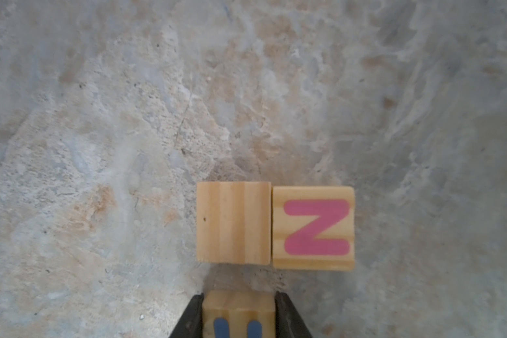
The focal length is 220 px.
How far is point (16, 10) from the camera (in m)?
0.11
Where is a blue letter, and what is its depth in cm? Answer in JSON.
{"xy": [239, 329], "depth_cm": 7.7}
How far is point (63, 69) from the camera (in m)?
0.11
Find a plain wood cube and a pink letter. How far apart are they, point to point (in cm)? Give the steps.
Plain wood cube: at (233, 223), depth ≈ 8.6 cm
Pink letter: at (313, 228), depth ≈ 8.2 cm
Offset across the image ≈ 3.0 cm
Depth offset = 8.6 - 8.2 = 0.4 cm
Straight-line distance = √(offset across the image² + depth offset²) = √(3.0² + 0.4²) = 3.0 cm
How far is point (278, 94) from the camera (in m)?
0.10
